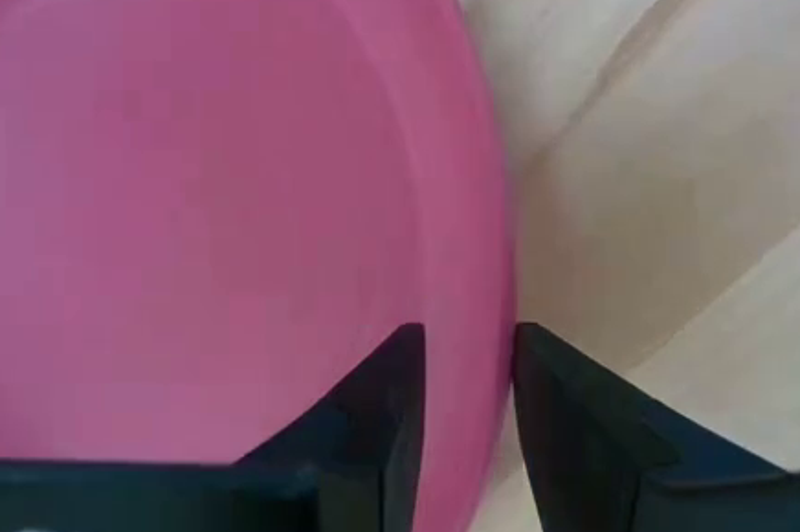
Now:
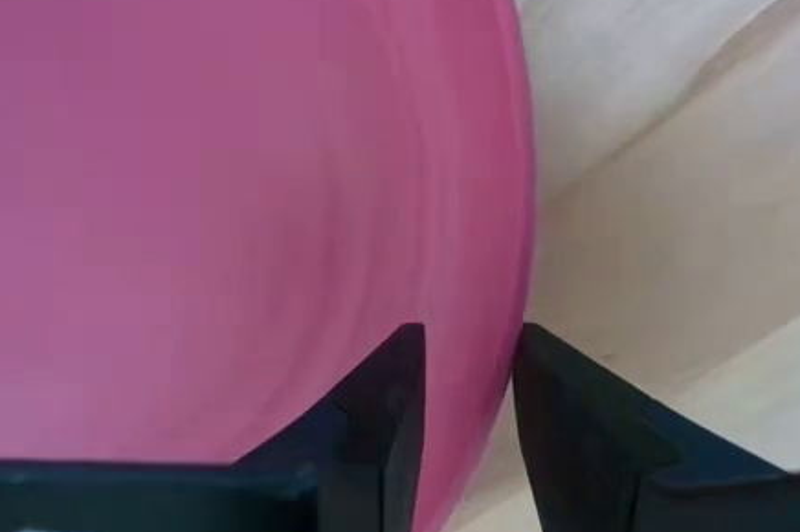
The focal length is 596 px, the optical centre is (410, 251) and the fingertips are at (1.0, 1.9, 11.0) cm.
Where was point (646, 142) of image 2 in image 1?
[573, 134]
